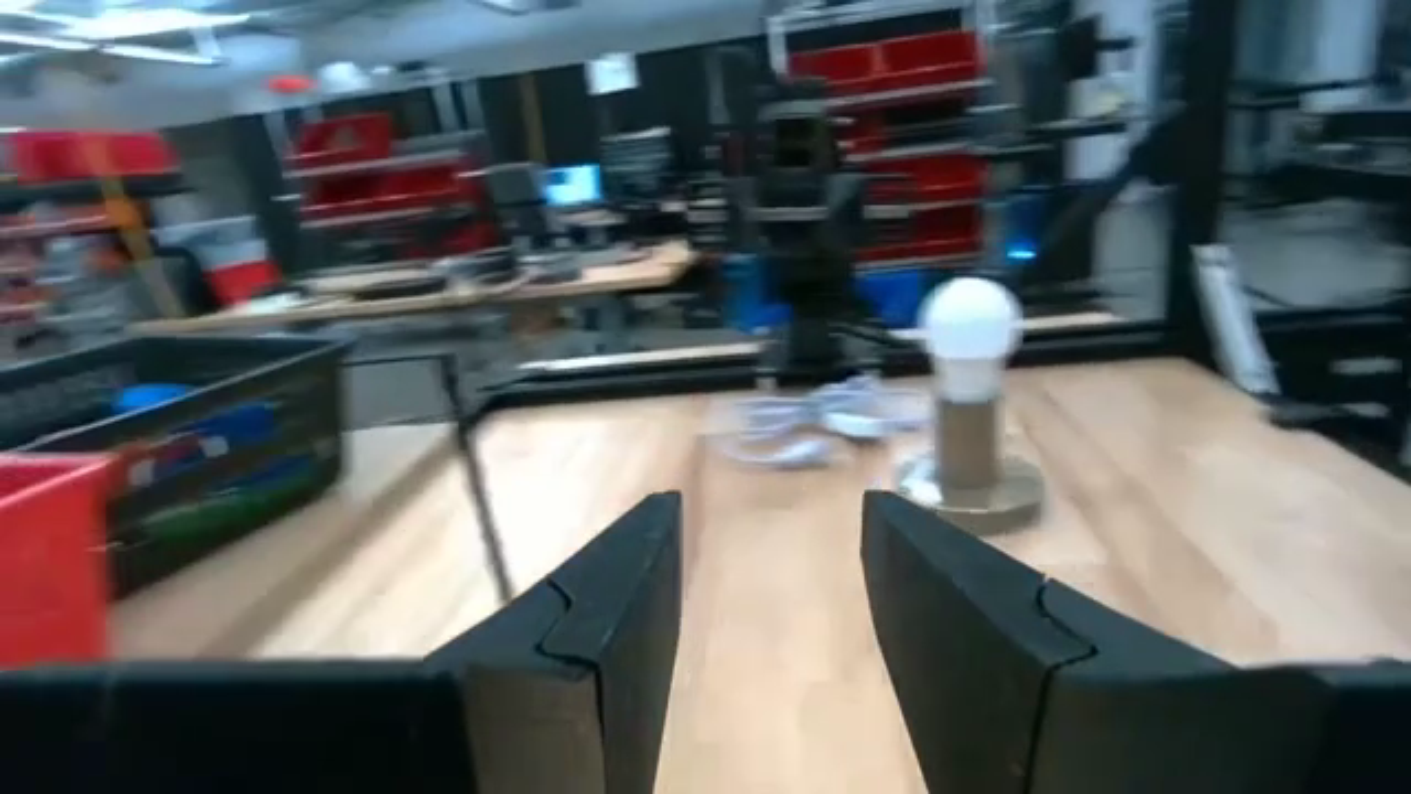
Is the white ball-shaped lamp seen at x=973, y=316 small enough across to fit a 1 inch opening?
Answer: No
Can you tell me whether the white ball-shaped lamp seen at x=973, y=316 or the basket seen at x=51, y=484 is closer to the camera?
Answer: The basket
